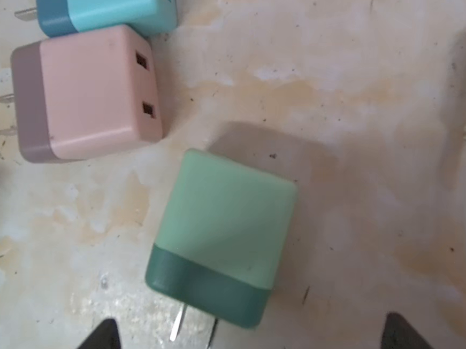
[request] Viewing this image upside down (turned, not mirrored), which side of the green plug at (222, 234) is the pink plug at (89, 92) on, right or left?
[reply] right
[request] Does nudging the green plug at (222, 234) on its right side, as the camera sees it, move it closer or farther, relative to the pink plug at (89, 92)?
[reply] closer
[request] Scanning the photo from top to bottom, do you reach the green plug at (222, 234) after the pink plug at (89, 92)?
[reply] yes
